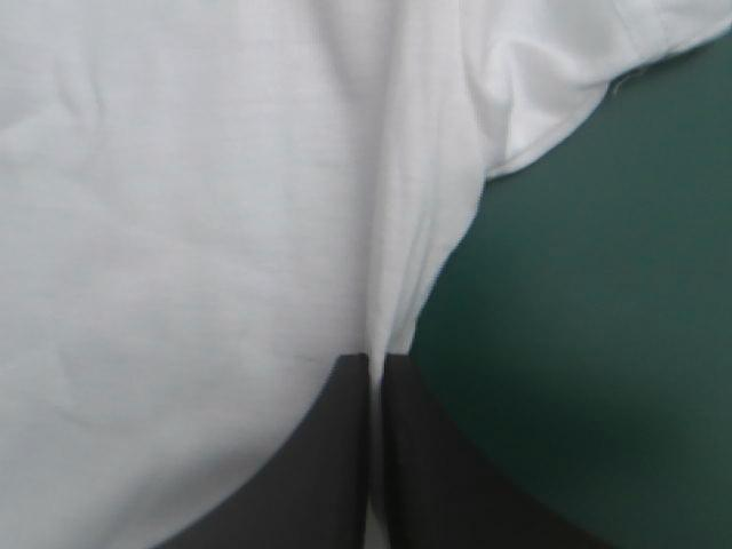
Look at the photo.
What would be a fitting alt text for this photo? A close-up of rumpled fabric on a plain surface, with dark gripper jaws at the bottom edge.
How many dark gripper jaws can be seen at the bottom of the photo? Two
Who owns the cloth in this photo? The photo can't tell us that.
depth from camera for the point at (206, 230)
Answer in metres. Reply in plain English. Close to 0.135 meters.
